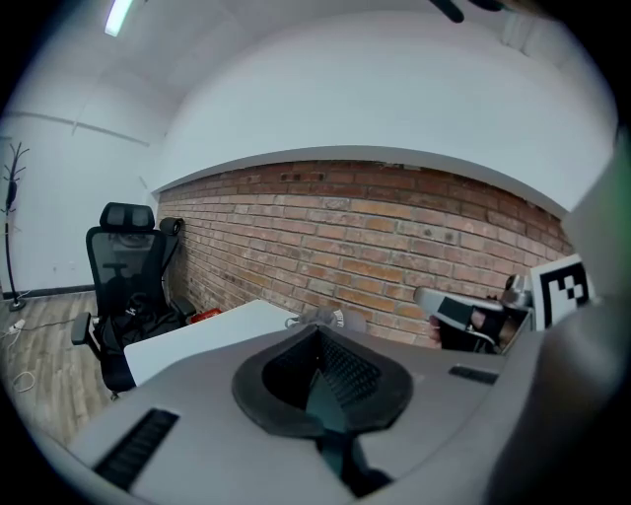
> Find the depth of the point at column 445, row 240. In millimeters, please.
Approx. 437 mm
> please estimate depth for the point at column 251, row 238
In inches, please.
Approx. 29.8 in
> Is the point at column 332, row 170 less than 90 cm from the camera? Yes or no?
Yes
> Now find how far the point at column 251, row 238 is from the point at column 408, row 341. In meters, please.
Approx. 0.874 m
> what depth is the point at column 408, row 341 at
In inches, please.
Approx. 19.0 in
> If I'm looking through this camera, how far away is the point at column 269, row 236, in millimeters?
Approx. 712 mm
